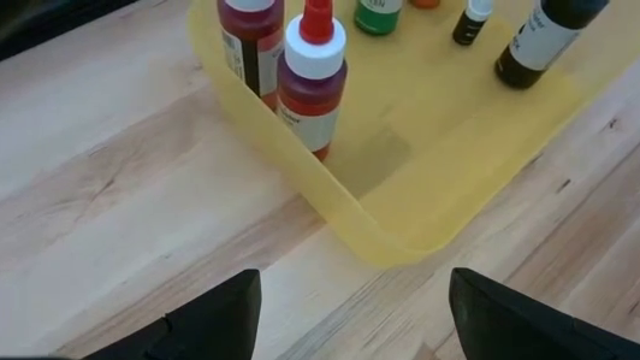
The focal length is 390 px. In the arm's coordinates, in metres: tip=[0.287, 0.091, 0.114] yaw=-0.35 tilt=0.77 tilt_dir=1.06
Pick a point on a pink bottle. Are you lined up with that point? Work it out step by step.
Pink bottle: pixel (252, 17)
Going straight down, the gripper lands at: (308, 340)
Offset right in the image: about -0.041 m
Offset up in the image: about 0.138 m
Image right, in the arm's axes = (cos(yaw), sin(yaw)) = (cos(-0.35), sin(-0.35)) = (0.939, -0.343)
Image up, in the arm's axes = (-sin(yaw), cos(yaw)) = (0.343, 0.939)
Move = offset right * image right + offset up * image up = -0.041 * (0.939, -0.343) + 0.138 * (0.343, 0.939) = (0.009, 0.144) m
Target = tip + move = (0.287, 0.091) + (0.009, 0.144) = (0.296, 0.235) m
Length of the move = sqrt(0.009^2 + 0.144^2) = 0.144 m
Lined up (within 0.02 m)? 0.144 >= 0.02, so no
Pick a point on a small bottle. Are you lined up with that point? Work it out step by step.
Small bottle: pixel (313, 64)
Going straight down, the gripper lands at: (308, 340)
Offset right in the image: about -0.012 m
Offset up in the image: about 0.102 m
Image right, in the arm's axes = (cos(yaw), sin(yaw)) = (cos(-0.35), sin(-0.35)) = (0.939, -0.343)
Image up, in the arm's axes = (-sin(yaw), cos(yaw)) = (0.343, 0.939)
Move = offset right * image right + offset up * image up = -0.012 * (0.939, -0.343) + 0.102 * (0.343, 0.939) = (0.024, 0.100) m
Target = tip + move = (0.287, 0.091) + (0.024, 0.100) = (0.311, 0.191) m
Length of the move = sqrt(0.024^2 + 0.100^2) = 0.103 m
Lined up (within 0.02 m)? 0.103 >= 0.02, so no
